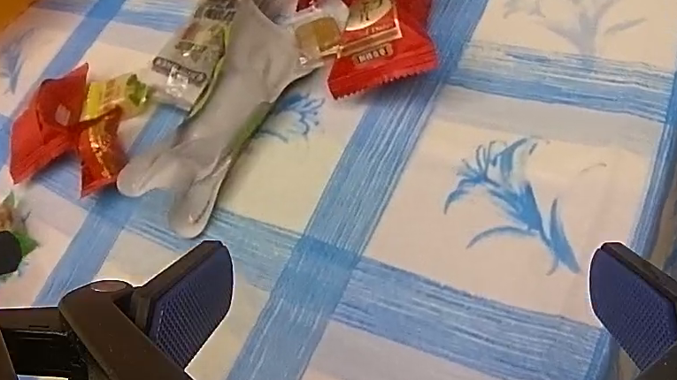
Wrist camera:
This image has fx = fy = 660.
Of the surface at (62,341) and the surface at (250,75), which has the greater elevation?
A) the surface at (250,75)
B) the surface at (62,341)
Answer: B
